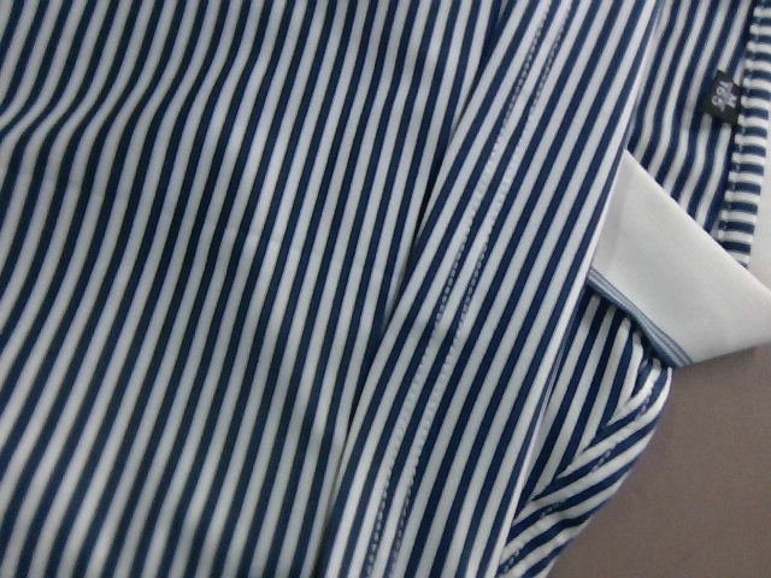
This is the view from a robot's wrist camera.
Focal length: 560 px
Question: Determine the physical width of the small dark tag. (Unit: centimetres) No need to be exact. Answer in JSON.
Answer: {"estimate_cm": 1}

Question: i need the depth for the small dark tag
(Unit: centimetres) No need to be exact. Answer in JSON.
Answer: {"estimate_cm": 18}

